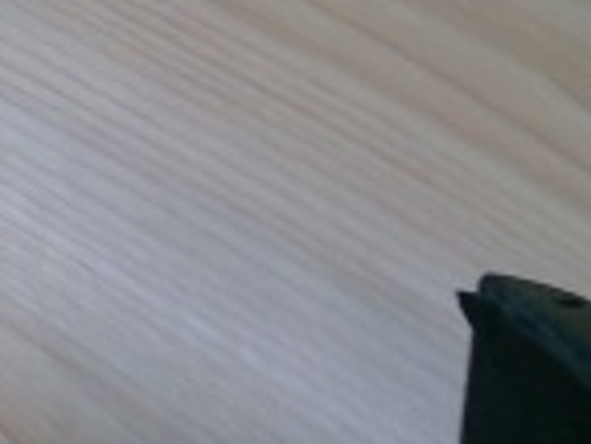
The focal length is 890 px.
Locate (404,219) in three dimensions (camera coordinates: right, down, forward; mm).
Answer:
(17, 0, 155)

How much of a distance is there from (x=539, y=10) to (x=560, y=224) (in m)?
0.048

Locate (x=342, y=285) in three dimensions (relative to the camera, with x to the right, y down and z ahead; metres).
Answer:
(0.007, 0.010, 0.147)

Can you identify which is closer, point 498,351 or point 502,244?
point 498,351

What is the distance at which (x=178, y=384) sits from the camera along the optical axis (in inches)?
5.29

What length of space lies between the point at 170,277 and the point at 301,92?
0.045m

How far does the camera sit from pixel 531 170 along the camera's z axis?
0.164 m

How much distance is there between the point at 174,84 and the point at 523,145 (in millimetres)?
63

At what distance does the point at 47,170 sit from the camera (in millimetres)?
150

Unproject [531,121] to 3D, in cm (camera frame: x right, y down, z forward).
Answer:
(4.1, -1.8, 17.0)

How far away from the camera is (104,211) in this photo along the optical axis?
0.148 metres

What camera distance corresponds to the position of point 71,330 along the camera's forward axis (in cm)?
13.6

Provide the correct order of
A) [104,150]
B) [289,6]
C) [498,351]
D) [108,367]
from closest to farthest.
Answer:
[498,351], [108,367], [104,150], [289,6]

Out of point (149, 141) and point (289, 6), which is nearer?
point (149, 141)

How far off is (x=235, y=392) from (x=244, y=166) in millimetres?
41

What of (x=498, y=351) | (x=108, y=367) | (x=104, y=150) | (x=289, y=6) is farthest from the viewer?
(x=289, y=6)

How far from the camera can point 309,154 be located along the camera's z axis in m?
0.159

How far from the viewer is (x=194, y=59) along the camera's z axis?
16.7 centimetres

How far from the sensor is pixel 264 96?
0.539ft

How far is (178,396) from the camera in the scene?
0.437 ft

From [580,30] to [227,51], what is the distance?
68 mm

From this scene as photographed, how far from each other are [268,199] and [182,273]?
2.1cm

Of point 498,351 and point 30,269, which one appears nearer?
point 498,351
